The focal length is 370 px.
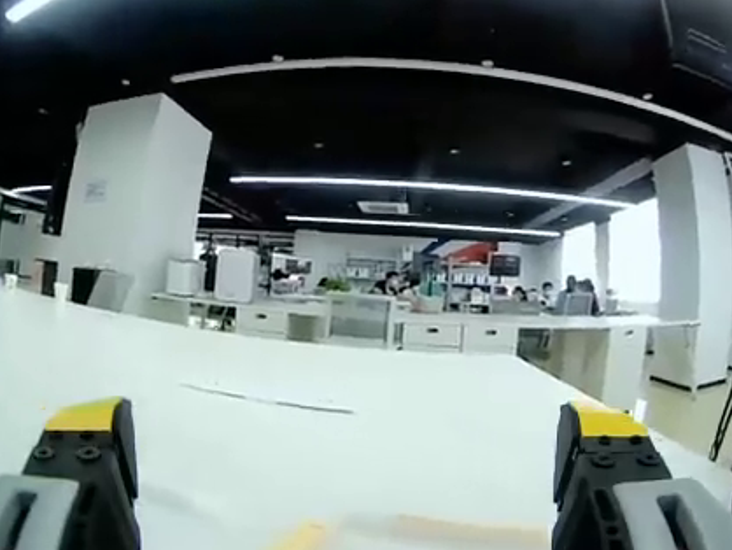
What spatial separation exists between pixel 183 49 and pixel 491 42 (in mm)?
2486

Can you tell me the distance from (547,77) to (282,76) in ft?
7.510

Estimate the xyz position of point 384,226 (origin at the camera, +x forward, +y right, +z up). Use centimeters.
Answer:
(520.2, 26.3, 67.8)

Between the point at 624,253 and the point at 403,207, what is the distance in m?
3.483

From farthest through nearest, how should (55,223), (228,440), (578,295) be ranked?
(578,295) > (55,223) > (228,440)

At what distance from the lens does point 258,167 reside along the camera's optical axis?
487.1cm

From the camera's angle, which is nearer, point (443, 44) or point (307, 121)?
point (443, 44)

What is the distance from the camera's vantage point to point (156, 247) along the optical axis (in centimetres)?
302.3

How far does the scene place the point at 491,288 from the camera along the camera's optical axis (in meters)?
5.040

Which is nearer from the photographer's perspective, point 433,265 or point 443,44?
point 443,44

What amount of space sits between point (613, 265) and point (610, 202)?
0.983 meters

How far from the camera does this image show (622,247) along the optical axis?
15.235 feet

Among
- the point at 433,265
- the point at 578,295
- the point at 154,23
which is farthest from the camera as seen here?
the point at 433,265

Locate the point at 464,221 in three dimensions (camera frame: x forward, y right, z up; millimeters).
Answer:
(5153, 1426, 752)

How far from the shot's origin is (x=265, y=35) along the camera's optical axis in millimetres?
2330

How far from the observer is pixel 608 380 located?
7.766 feet

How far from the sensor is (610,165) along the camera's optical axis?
383.7 centimetres

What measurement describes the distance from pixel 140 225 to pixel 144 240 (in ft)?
0.480

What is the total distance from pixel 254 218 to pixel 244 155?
133.6cm

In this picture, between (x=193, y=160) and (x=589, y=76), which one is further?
(x=193, y=160)

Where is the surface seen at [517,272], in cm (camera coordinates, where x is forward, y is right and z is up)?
(489.5, 212.4, 1.4)

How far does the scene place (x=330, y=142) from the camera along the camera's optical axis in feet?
13.617

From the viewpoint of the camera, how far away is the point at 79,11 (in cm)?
162.4
